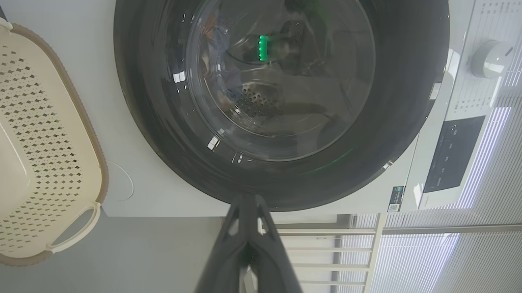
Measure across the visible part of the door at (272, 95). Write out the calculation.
Actual size ~ 45.7 cm
Edges: (124, 95), (429, 95)
Size in the image = 429 - 124 = 305 px
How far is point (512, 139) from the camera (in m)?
0.533
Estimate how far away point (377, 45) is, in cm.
35.0
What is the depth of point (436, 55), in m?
0.322
